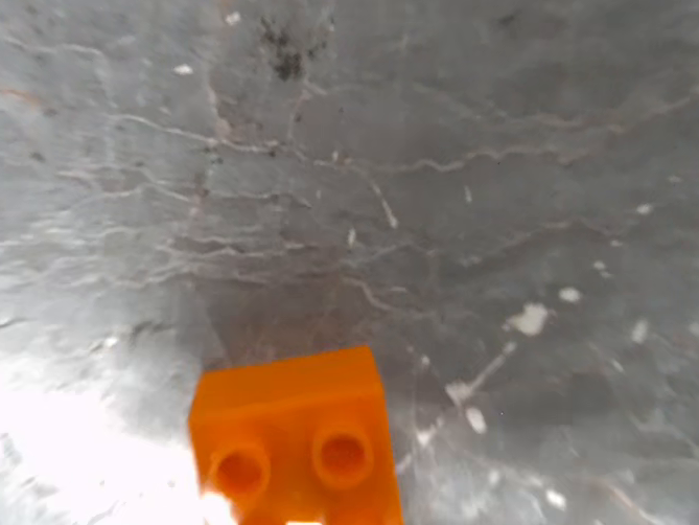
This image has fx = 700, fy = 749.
**distance from pixel (x=78, y=129) to pixel (x=204, y=116)? (in m)**
Approx. 0.022 m.

**How far apart are pixel (x=607, y=459) and pixel (x=662, y=378) in real space, point to point? (in m)**
Approx. 0.017 m.

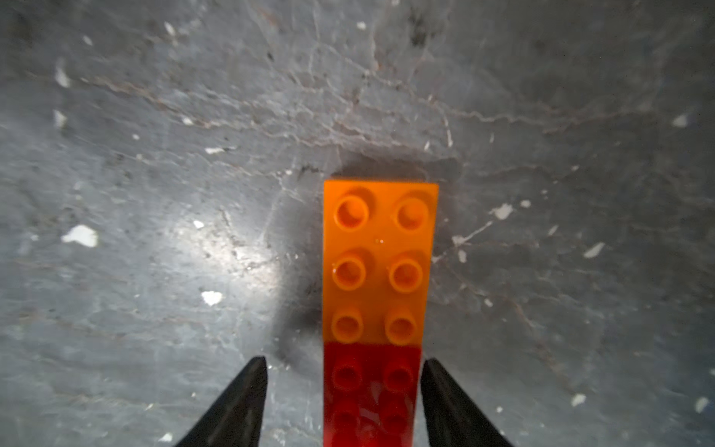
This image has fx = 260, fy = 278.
**distance from pixel (x=212, y=90) to pixel (x=447, y=208)? (in m)**
Approx. 0.087 m.

**How far apart are pixel (x=146, y=417) and pixel (x=497, y=390) in real space, point to point? (in m)**
Approx. 0.154 m.

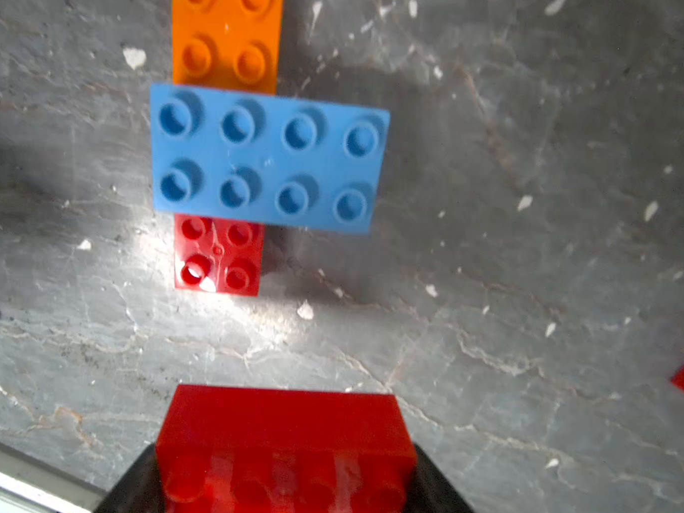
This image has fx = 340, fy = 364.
**distance from pixel (x=496, y=463) to pixel (x=355, y=487)? (in m)**
Approx. 0.143 m.

**How far apart are pixel (x=396, y=498) and pixel (x=597, y=497) in real space, point to point? (in m)**
Approx. 0.193 m.

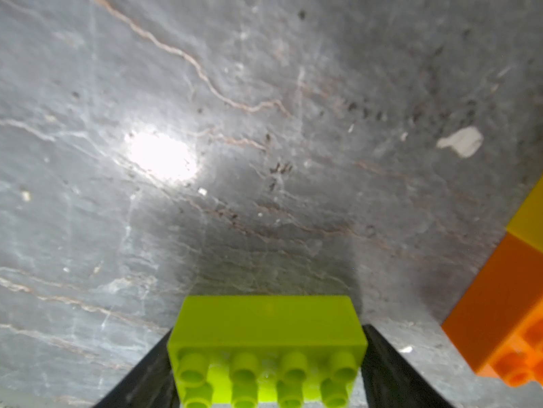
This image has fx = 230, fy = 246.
**distance from pixel (x=447, y=119) to pixel (x=504, y=279)? (in m)**
Approx. 0.059 m.

**How far apart are pixel (x=462, y=272) and pixel (x=250, y=337) in real space, point to point? (in m)**
Approx. 0.084 m.

